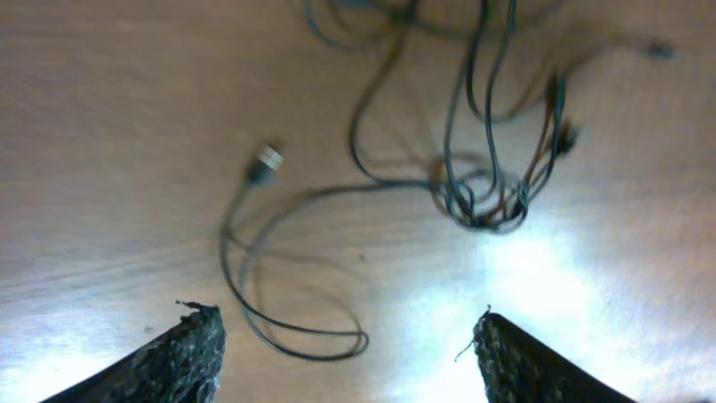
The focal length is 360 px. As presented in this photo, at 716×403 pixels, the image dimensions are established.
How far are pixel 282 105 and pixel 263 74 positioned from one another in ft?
0.081

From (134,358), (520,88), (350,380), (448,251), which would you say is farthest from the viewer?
(350,380)

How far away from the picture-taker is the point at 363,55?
10.50 inches

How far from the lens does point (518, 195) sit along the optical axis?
33.3 cm

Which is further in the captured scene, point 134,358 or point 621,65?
point 621,65

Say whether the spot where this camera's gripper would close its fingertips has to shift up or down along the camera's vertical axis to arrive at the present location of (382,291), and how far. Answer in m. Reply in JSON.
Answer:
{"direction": "down", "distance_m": 0.049}

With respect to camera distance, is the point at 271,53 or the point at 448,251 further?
the point at 448,251

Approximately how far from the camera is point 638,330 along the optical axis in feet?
1.410

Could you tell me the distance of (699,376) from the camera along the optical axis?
1.586 ft

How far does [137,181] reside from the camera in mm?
261

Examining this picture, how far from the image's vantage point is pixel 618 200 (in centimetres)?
36.1

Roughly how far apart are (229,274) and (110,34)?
18.8 cm

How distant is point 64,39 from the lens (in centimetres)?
22.6

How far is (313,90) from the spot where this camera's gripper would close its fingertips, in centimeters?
21.0

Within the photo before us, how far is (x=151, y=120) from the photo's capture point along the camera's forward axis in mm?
250

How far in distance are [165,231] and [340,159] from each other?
145 mm

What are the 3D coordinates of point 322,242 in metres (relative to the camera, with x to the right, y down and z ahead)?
(-0.030, 0.034, 0.307)

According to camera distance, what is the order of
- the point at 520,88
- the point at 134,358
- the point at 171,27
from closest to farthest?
1. the point at 134,358
2. the point at 171,27
3. the point at 520,88

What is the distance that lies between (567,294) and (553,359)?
374 mm

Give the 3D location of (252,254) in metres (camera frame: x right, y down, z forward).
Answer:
(-0.087, 0.043, 0.297)

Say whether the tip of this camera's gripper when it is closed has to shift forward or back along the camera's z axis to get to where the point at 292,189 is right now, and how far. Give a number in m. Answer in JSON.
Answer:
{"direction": "forward", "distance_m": 0.192}

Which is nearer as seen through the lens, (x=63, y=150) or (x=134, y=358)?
(x=134, y=358)

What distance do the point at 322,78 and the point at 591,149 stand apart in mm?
255

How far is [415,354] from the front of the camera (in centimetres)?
36.7

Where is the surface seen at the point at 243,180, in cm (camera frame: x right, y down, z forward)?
(-8.8, -1.6, 27.7)

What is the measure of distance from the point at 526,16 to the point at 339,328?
30.8 cm

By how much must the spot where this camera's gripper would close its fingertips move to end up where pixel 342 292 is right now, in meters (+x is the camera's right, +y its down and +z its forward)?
(-0.013, 0.048, 0.231)
